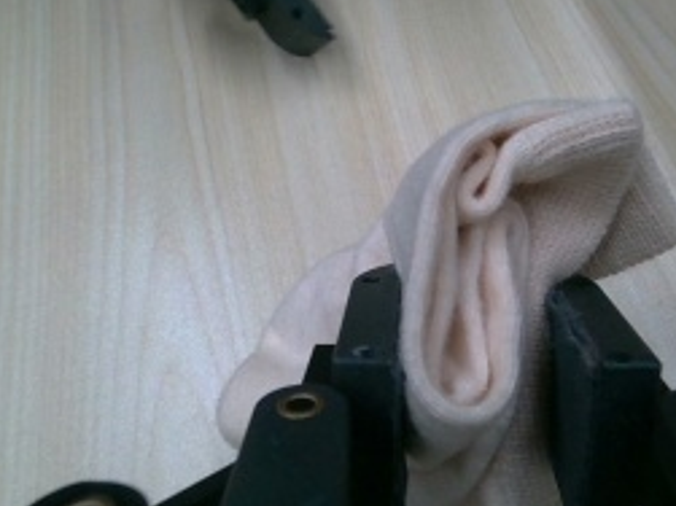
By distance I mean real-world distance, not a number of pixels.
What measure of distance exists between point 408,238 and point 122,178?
12.2cm

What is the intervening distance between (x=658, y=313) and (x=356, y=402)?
0.099m

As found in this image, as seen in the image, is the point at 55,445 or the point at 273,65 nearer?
the point at 55,445

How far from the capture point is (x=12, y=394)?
15.6cm

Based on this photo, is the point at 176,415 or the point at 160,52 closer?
the point at 176,415

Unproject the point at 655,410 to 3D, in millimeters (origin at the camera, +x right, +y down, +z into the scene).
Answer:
(37, 18, 64)

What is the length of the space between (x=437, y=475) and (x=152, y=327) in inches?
3.81

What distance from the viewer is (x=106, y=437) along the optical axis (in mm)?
146

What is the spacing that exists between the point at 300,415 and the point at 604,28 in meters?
0.169

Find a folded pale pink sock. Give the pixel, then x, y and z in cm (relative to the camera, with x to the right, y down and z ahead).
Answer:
[515, 203], at (2.7, -0.8, 8.6)

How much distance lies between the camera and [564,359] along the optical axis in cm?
7.8

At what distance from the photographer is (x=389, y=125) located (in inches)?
6.91

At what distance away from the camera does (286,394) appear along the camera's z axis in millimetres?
70

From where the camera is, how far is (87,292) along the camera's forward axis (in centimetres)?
16.6

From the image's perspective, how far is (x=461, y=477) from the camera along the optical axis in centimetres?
8.3

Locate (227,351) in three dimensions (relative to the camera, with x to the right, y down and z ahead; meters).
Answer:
(-0.027, 0.025, 0.150)

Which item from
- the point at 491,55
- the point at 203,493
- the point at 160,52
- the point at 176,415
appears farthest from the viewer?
the point at 160,52

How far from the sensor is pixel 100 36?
212 millimetres
